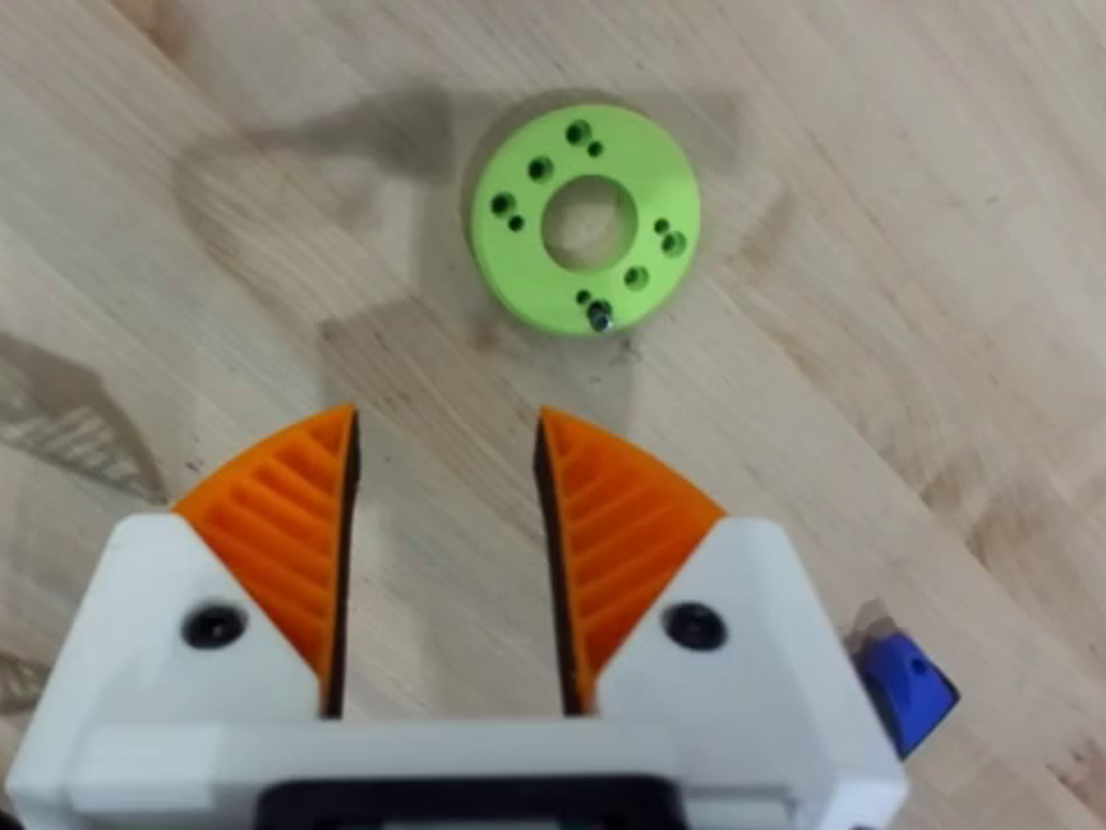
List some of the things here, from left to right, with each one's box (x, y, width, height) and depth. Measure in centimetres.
green round disc: [468, 104, 232, 230], 32.4 cm
blue plastic block: [855, 632, 106, 127], 37.3 cm

